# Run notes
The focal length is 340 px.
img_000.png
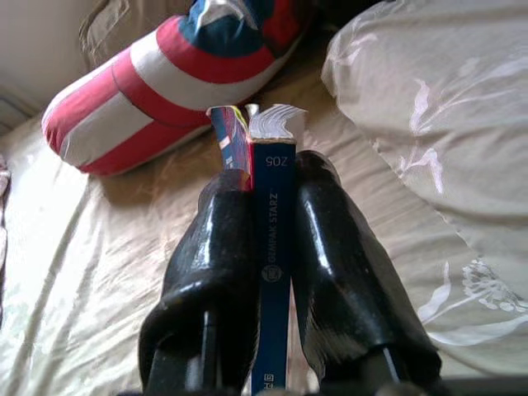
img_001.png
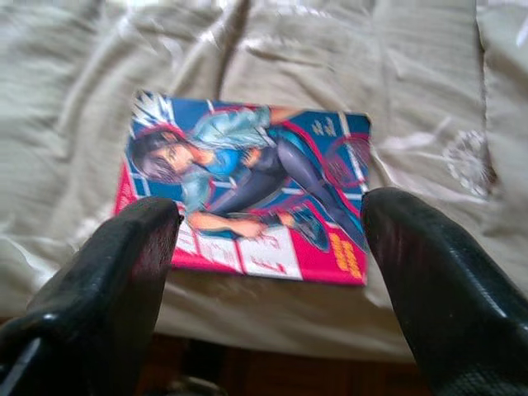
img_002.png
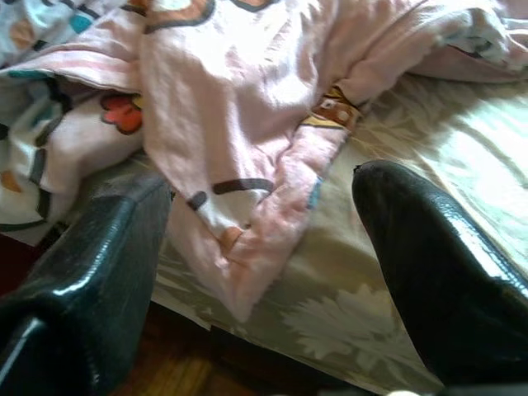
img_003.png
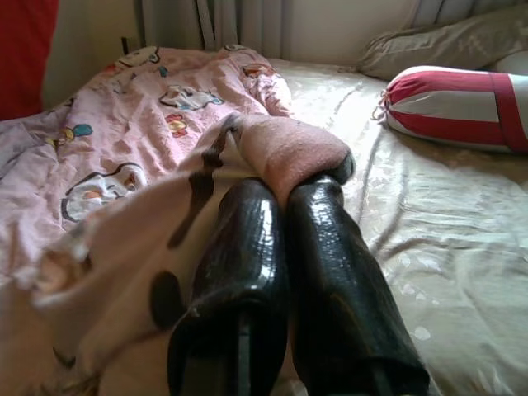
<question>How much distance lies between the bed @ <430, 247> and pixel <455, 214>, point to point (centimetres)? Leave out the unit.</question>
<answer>14.7</answer>
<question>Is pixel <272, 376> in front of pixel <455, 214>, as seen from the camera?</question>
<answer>yes</answer>
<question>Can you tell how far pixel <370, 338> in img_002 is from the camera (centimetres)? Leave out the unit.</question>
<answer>32.0</answer>
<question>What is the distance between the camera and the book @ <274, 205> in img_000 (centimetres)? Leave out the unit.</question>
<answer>7.8</answer>
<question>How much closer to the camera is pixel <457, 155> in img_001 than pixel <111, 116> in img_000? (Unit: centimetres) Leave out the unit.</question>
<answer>35.2</answer>
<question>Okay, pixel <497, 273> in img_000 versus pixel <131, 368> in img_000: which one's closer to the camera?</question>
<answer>pixel <497, 273> in img_000</answer>
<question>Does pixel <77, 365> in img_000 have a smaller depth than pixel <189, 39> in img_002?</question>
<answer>no</answer>
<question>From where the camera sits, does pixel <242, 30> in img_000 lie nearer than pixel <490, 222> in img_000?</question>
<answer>no</answer>
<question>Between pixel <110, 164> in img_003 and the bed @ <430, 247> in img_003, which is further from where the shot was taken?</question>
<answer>pixel <110, 164> in img_003</answer>
